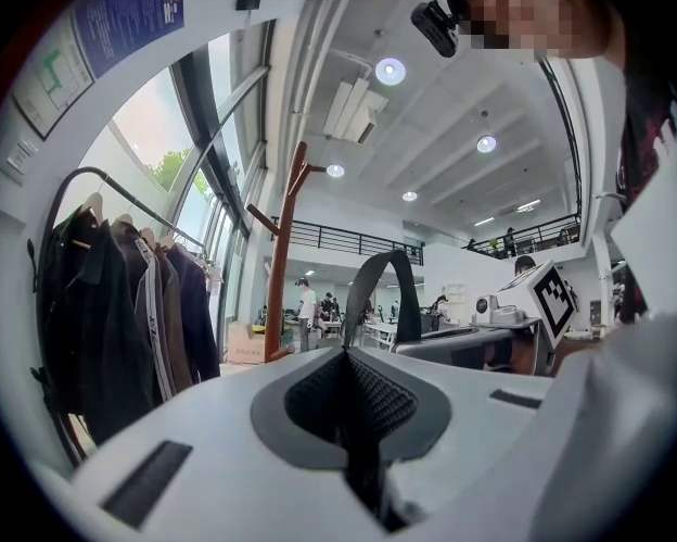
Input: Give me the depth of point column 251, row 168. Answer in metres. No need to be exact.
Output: That's 2.7 metres.
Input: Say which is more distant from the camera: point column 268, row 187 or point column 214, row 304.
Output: Probably point column 268, row 187.
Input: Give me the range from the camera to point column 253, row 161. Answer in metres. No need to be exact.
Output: Depth: 2.8 metres.
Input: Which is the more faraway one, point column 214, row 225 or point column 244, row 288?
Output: My answer is point column 244, row 288.
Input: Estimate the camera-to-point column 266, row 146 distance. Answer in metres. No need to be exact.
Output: The depth is 3.1 metres.
